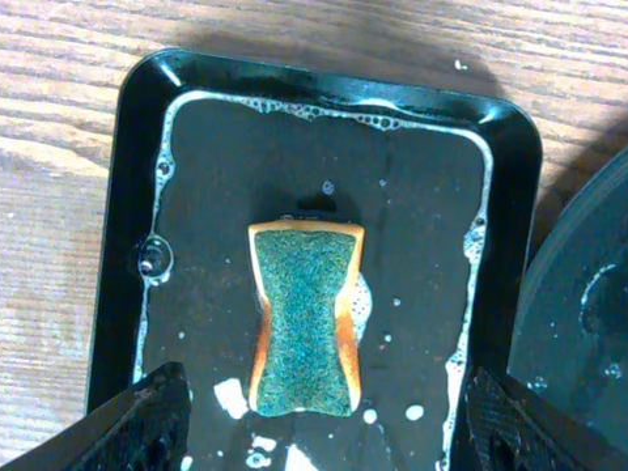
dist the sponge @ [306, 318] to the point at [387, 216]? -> 6.9 centimetres
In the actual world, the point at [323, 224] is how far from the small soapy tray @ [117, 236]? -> 9.2 centimetres
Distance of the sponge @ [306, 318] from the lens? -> 19.3 centimetres
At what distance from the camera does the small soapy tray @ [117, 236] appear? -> 19.0 centimetres
